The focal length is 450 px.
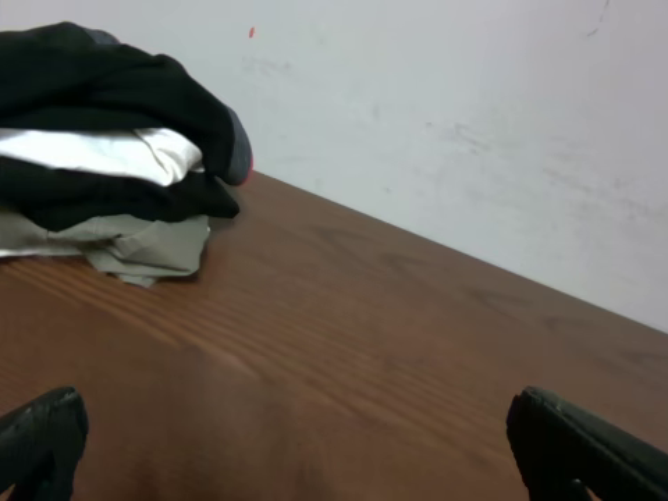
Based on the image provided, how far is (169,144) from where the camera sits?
33.8 cm

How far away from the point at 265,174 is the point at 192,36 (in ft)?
0.643

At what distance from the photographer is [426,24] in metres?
0.522

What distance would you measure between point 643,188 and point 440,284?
277 mm

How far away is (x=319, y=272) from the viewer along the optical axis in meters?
0.467

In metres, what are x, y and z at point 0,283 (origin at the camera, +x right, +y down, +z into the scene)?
(-0.236, 0.023, 0.301)

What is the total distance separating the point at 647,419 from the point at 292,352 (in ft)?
1.192

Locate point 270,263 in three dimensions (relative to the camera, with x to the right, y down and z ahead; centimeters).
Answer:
(-6.4, 1.3, 44.7)

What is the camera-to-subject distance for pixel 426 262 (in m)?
0.575

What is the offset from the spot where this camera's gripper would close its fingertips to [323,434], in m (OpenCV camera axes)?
(0.001, 0.089, 0.206)

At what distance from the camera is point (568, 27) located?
19.94 inches

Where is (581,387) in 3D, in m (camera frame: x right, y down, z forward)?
(0.243, 0.136, 0.462)

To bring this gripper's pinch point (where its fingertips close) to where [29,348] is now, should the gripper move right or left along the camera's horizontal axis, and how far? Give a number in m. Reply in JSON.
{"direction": "left", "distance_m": 0.183}

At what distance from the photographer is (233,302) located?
0.377 metres

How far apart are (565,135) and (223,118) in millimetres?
408

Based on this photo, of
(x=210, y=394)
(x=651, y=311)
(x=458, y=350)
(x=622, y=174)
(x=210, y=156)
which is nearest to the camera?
(x=210, y=394)

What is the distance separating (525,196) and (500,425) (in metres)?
0.323

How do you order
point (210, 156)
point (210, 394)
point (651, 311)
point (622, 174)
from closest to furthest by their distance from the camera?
1. point (210, 394)
2. point (210, 156)
3. point (622, 174)
4. point (651, 311)

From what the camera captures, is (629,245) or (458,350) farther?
(629,245)

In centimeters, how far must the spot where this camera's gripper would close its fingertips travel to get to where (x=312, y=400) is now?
23.7

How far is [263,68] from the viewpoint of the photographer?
565 mm

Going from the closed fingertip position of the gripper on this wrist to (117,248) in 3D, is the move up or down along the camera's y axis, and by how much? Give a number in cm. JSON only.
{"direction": "up", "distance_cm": 3.6}

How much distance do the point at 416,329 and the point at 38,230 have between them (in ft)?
1.091

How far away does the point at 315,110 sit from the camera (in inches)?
22.84

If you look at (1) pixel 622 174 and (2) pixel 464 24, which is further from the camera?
(1) pixel 622 174

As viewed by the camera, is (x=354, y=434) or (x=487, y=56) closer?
(x=354, y=434)

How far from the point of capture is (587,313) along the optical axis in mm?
619
